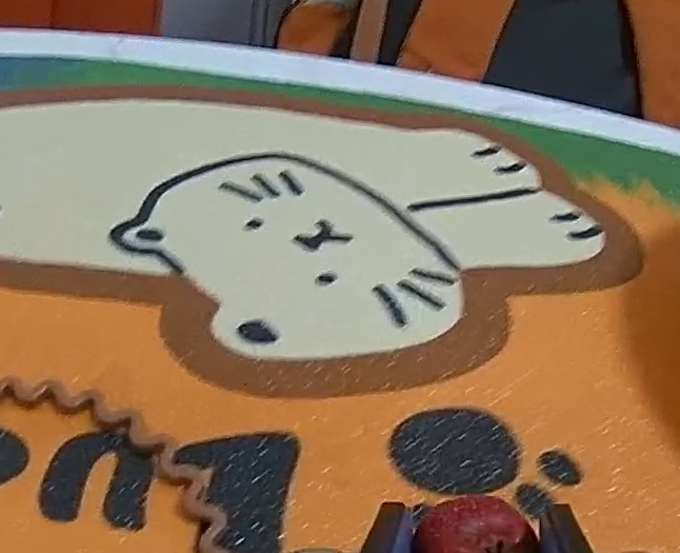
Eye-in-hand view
Query: Checking: how far is the spot at pixel 97,524 from my camera right now, in mm?
Result: The spot at pixel 97,524 has a depth from the camera of 184 millimeters.
Query: Tell me the distance between the camera and the spot at pixel 151,469. In mm, please.
Result: The camera is separated from the spot at pixel 151,469 by 199 millimeters.
Query: How far into the scene is the spot at pixel 201,58, counting from the camera, in mm?
Result: The spot at pixel 201,58 sits 386 millimeters from the camera.
Query: Which is closer to the camera if you compare the spot at pixel 442,320 and the spot at pixel 264,500?
Result: Of the spot at pixel 442,320 and the spot at pixel 264,500, the shallower in depth is the spot at pixel 264,500.
Query: For this image, determine the depth of the spot at pixel 156,26. In mm, please.
Result: The range from the camera to the spot at pixel 156,26 is 853 millimeters.
Query: Depth to the spot at pixel 101,62, please. In mm, please.
Result: In camera coordinates, the spot at pixel 101,62 has a depth of 373 millimeters.
